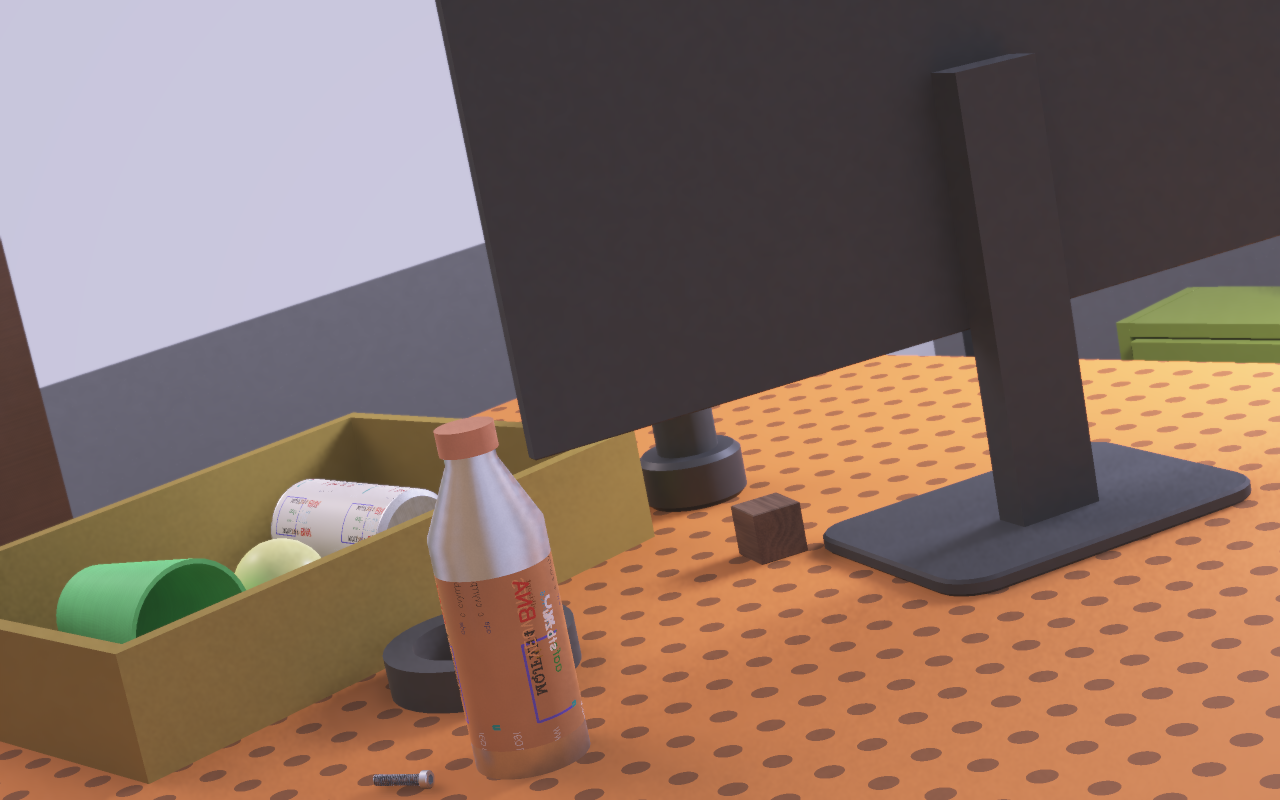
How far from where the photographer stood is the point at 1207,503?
1.253m

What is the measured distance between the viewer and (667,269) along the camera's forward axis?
117.2 cm

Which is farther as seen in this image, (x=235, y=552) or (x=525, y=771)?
(x=235, y=552)

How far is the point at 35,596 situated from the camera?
1422 millimetres

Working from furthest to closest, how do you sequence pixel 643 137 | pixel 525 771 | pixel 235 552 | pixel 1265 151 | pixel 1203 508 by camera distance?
1. pixel 235 552
2. pixel 1265 151
3. pixel 1203 508
4. pixel 643 137
5. pixel 525 771

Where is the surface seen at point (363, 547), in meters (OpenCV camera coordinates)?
(-0.161, 0.086, 1.250)

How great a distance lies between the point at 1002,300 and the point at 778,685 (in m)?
0.273

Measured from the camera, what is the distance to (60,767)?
1204 millimetres

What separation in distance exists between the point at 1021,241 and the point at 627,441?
304mm

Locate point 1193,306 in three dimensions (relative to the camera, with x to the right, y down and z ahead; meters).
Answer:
(0.636, -0.107, 2.471)

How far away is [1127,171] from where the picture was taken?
4.257 feet

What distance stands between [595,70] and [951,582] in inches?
13.59

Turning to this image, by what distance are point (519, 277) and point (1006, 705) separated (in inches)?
13.19

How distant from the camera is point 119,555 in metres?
1.466

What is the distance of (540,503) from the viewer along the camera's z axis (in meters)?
1.348

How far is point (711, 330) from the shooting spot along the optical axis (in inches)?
46.80

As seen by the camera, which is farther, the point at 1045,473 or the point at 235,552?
the point at 235,552
